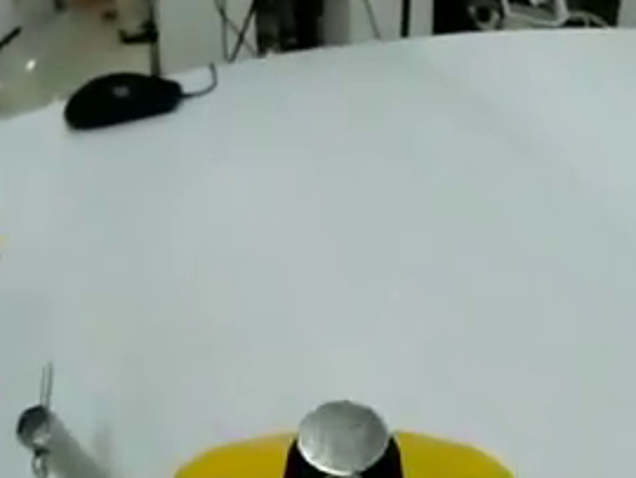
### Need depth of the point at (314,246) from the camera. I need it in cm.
26.6

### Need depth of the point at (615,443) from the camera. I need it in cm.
16.1

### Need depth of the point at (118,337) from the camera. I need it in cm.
21.9

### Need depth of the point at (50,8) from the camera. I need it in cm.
427.7

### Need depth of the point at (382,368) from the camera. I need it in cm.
20.2

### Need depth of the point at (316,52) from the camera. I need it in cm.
52.2

